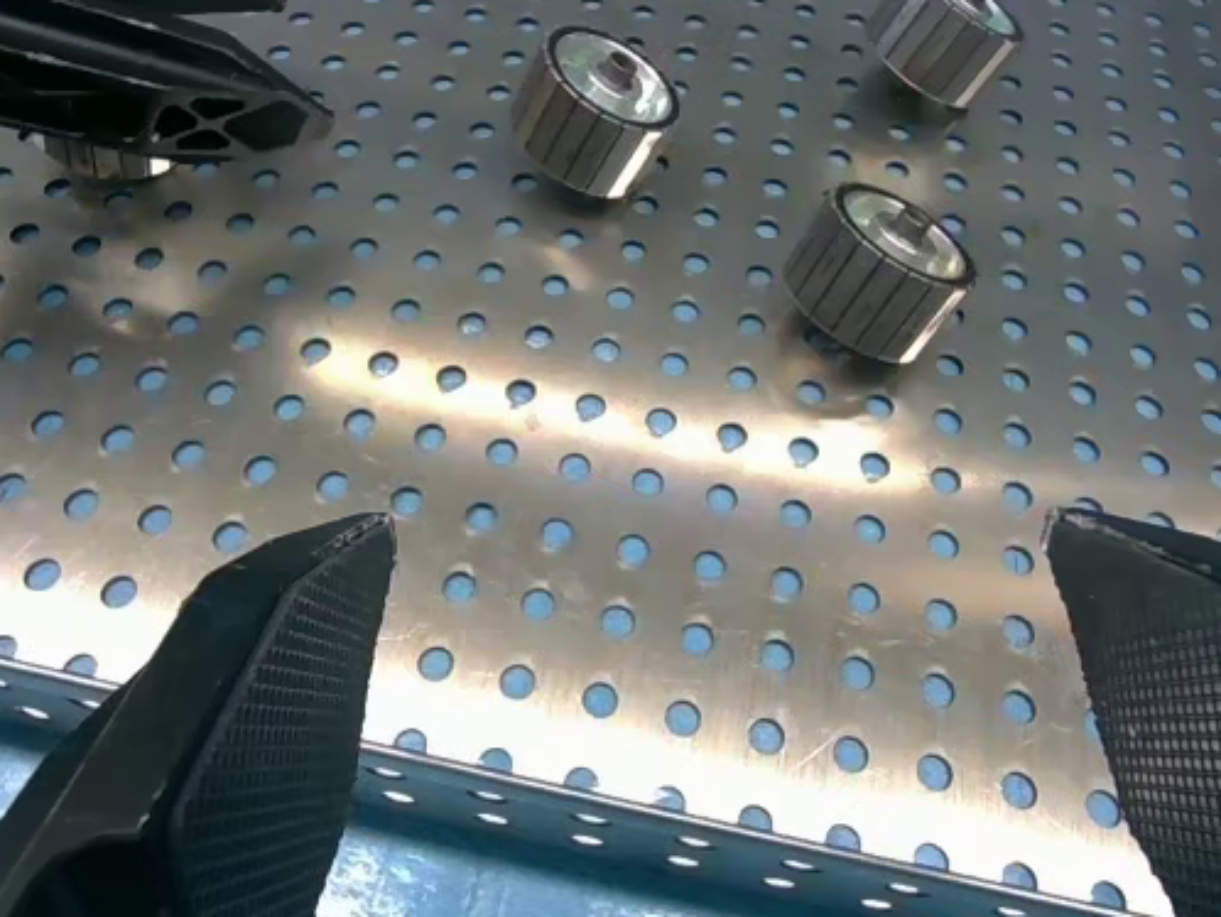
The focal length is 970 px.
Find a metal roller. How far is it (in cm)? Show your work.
Position in the image: (876, 273)
Edges: (810, 226), (945, 320)
Apparent span = √((945 - 810)² + (320 - 226)²) = 165 px
Physical span ≈ 3.4 cm
Distance = focal length · physical span / apparent span = 970 · 3.4 / 165 = 20.0 cm
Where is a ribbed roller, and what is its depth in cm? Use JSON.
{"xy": [942, 30], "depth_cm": 25.3}
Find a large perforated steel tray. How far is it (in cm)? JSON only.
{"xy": [724, 574], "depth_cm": 18.8}
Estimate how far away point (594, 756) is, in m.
0.17
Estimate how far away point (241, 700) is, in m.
0.07
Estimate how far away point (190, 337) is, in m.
0.20
